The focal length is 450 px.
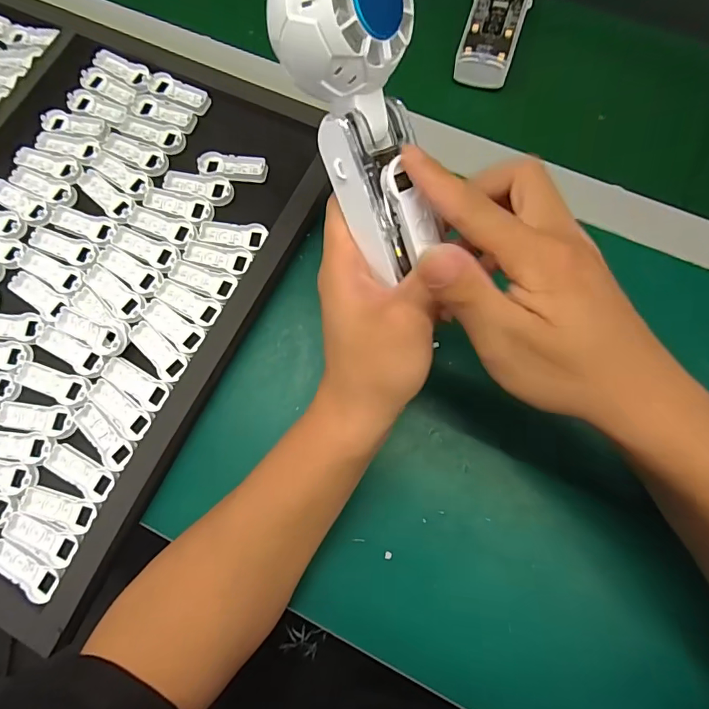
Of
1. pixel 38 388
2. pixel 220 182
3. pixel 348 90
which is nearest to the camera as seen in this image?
pixel 348 90

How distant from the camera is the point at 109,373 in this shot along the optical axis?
32.5 cm

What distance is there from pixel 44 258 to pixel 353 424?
291mm

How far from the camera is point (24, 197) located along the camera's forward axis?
36.0 centimetres

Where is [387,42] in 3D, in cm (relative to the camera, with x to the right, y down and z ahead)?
(1.4, -13.5, 19.5)

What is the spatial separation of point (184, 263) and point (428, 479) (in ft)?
0.801

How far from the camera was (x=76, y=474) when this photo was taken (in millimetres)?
307

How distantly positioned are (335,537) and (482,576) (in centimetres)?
10.1

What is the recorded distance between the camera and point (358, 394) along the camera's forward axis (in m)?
0.229

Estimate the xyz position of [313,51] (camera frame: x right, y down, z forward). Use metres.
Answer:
(-0.018, -0.129, 0.190)

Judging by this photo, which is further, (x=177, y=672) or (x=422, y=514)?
(x=422, y=514)

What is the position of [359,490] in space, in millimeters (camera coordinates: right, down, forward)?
(3, 96, 317)

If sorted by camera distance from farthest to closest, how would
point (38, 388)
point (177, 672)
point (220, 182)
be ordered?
point (220, 182), point (38, 388), point (177, 672)

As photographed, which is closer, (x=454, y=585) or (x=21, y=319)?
(x=454, y=585)

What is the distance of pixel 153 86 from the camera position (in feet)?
1.261

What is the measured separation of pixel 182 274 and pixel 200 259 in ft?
0.060

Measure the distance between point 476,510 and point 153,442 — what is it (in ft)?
0.736

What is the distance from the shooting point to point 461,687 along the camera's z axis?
0.285 meters

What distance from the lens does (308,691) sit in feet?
1.268

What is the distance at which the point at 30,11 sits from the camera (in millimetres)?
396

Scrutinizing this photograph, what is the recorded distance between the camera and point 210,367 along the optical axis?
31.4 centimetres

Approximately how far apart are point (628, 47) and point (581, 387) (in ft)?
1.249

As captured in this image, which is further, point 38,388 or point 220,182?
point 220,182
